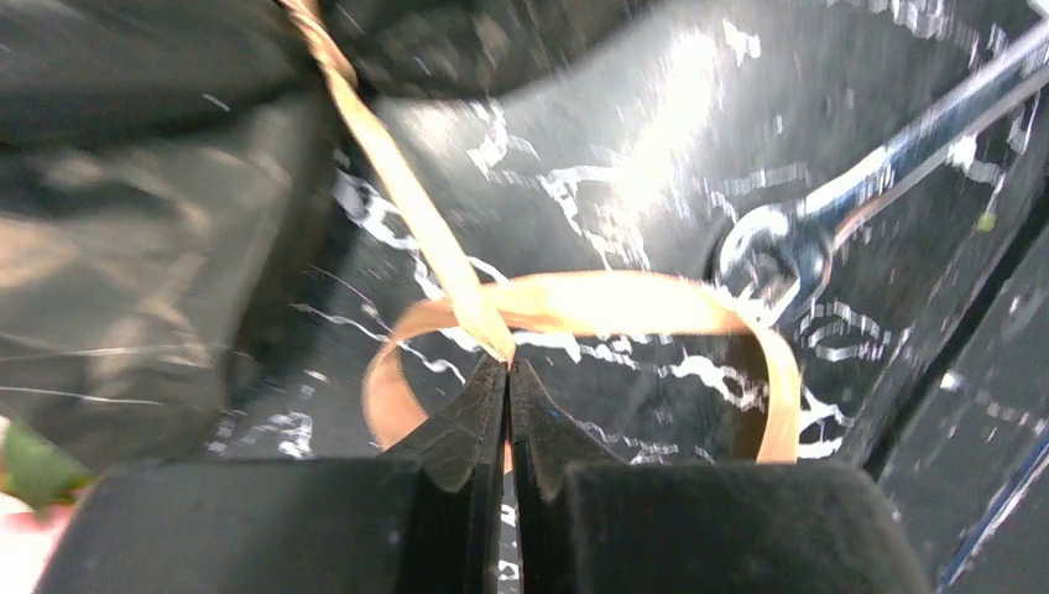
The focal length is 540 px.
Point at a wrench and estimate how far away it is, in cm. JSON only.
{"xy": [784, 240], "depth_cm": 22.3}
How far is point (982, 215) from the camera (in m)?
0.230
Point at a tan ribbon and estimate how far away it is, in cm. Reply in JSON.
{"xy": [584, 303], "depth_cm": 22.3}
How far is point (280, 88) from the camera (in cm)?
17.4
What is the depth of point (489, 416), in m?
0.098
